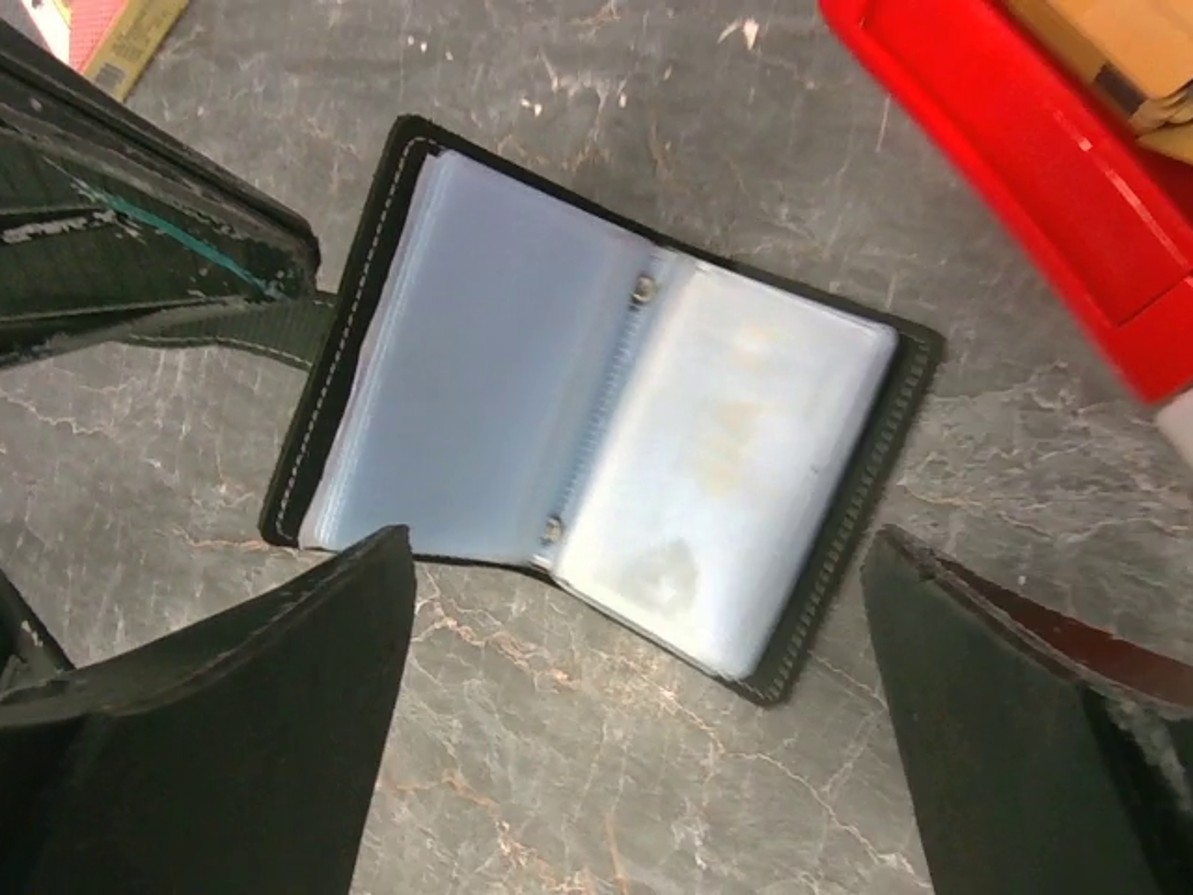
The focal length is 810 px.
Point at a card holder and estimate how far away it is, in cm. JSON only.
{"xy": [603, 405], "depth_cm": 21.7}
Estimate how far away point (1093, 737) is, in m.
0.07
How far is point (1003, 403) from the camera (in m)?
0.19
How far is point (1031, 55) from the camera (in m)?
0.15
